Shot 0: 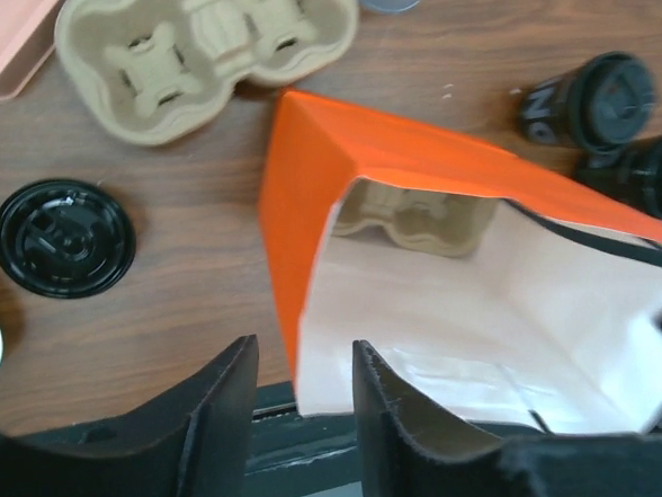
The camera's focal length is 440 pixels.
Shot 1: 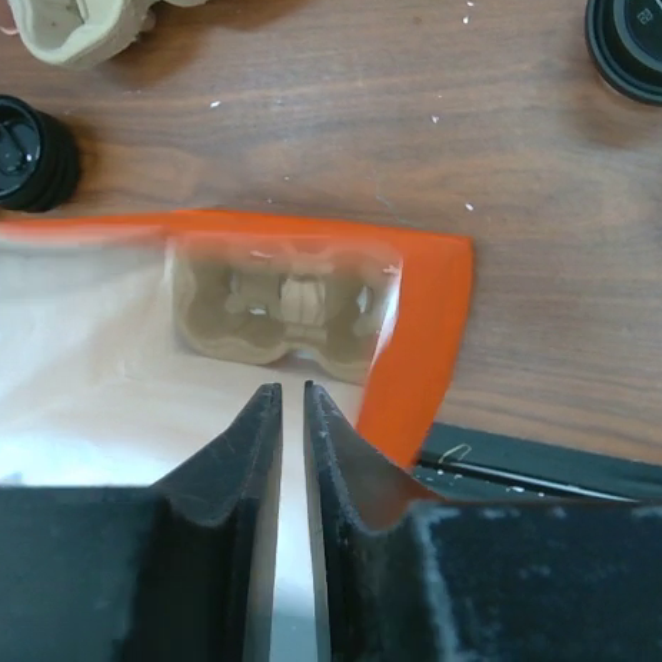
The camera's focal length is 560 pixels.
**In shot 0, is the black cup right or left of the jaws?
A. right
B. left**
A

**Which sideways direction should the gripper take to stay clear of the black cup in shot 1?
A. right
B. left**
A

